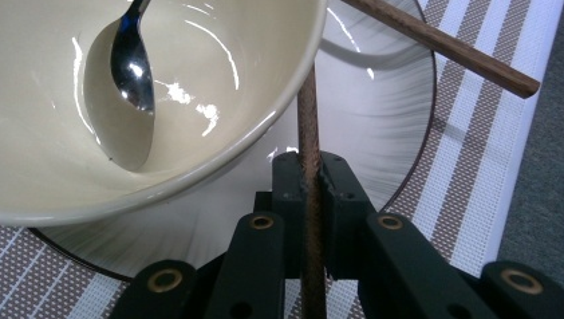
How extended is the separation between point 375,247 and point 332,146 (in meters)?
0.068

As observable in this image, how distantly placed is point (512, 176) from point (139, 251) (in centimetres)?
17.5

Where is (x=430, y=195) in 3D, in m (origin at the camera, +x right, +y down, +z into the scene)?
(0.072, 0.017, 0.140)

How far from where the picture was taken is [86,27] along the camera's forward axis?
12.2 cm

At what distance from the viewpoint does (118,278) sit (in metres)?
0.091

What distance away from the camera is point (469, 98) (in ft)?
0.512

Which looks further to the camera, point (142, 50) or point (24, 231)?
point (24, 231)

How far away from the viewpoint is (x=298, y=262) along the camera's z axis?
3.08 inches

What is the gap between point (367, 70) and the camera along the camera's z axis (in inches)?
5.52

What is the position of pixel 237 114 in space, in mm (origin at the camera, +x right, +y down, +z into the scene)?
(-20, -20, 130)

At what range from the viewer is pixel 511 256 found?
789mm

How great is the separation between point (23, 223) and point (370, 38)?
14.6cm

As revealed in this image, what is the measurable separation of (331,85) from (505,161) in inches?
3.87

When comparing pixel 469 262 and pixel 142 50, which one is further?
pixel 469 262

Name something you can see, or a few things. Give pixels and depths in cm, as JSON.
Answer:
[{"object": "cream bowl", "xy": [198, 85], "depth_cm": 13.5}, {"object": "striped placemat", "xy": [465, 193], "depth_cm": 14.2}, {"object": "metal spoon", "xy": [130, 59], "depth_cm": 9.6}, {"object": "ribbed saucer", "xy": [373, 125], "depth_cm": 13.1}]

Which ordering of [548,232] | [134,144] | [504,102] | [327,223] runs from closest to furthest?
1. [327,223]
2. [134,144]
3. [504,102]
4. [548,232]

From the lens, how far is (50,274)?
0.117m

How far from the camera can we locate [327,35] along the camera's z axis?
5.77 inches
